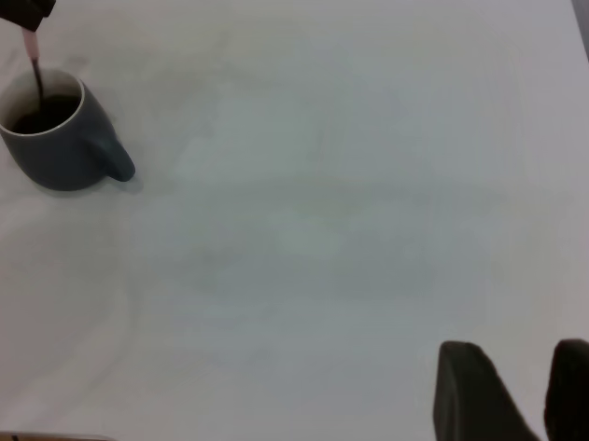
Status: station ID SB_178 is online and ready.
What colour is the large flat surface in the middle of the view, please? The surface is a pale greyish white.
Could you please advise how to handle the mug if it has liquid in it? Keep it upright and move slowly
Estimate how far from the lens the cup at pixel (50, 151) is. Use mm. Approx. 501 mm
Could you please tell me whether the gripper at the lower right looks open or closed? It looks open
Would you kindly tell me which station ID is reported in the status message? The reported station ID is SB_178.
